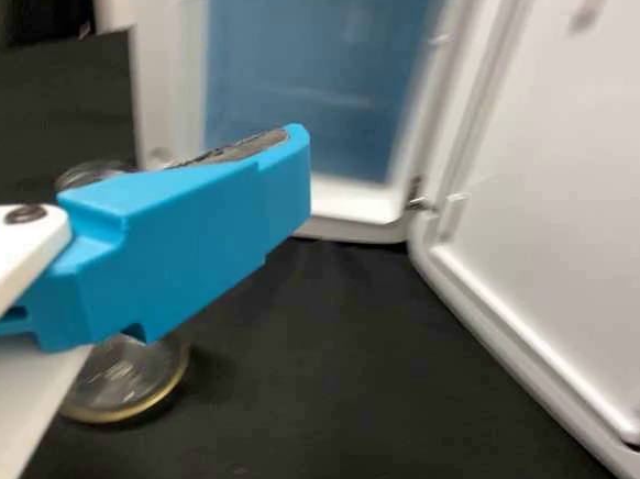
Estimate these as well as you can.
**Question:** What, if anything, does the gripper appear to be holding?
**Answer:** Nothing visible

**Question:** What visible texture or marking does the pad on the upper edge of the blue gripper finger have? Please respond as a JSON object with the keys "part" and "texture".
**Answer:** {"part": "gripper finger pad", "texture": "rough, dark grey, worn-looking surface"}

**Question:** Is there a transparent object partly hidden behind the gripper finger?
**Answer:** Yes, a transparent object is partly hidden behind the gripper finger.

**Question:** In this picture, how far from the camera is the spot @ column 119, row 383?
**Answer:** 0.291 meters

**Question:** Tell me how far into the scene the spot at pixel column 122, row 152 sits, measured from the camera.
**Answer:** 0.555 meters

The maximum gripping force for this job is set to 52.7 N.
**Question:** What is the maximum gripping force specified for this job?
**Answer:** 52.7 N

